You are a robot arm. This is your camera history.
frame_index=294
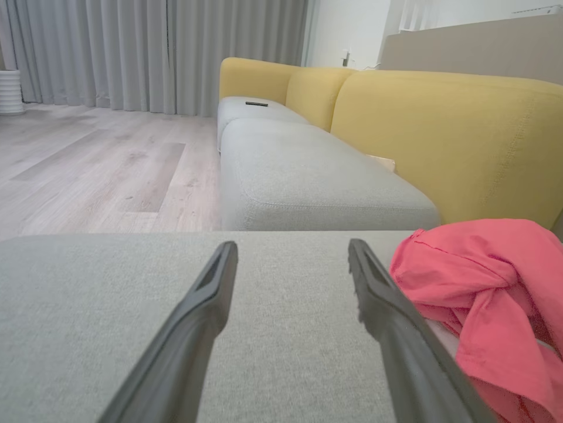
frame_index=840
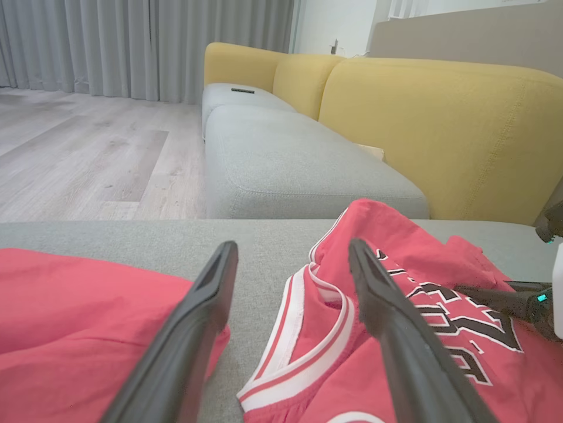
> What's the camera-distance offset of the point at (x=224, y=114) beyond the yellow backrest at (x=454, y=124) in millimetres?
520
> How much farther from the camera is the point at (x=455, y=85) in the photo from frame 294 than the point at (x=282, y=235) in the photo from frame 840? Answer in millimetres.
445
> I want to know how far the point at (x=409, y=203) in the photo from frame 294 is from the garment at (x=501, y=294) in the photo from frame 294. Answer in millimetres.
545
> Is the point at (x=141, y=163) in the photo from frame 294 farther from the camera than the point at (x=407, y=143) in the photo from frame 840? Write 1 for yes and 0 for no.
1
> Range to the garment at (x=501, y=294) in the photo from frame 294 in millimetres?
225
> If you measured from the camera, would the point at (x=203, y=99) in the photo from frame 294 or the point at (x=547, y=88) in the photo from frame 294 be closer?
point at (x=547, y=88) in the photo from frame 294
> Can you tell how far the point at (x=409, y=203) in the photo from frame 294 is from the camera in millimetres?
740
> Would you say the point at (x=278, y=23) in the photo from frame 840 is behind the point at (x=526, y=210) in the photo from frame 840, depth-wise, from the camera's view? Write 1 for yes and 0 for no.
1
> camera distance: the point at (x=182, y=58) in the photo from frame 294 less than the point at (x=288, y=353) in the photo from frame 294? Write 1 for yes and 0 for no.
0
